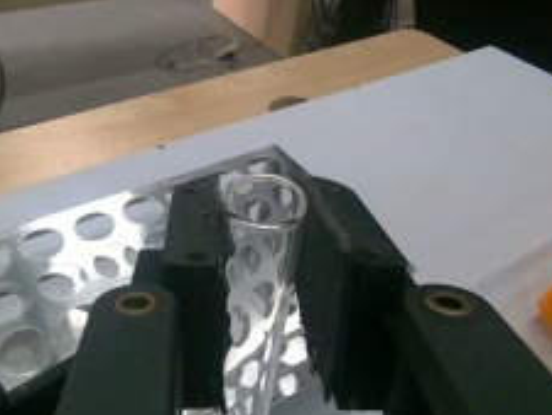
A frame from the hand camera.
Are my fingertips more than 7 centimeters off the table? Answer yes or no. Yes
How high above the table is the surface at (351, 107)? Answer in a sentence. Relative to the table, the height of the surface at (351, 107) is 0.0 centimeters.
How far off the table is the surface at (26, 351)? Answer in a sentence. Measured up from the table, the surface at (26, 351) is at 7.4 centimeters.
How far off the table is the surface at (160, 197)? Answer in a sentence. Relative to the table, the height of the surface at (160, 197) is 7.4 centimeters.
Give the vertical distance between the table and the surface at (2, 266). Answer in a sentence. Measured up from the table, the surface at (2, 266) is at 7.3 centimeters.
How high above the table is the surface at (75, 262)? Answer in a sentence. The surface at (75, 262) is 7.4 centimeters above the table.
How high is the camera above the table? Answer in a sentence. The camera is 23.9 centimeters above the table.
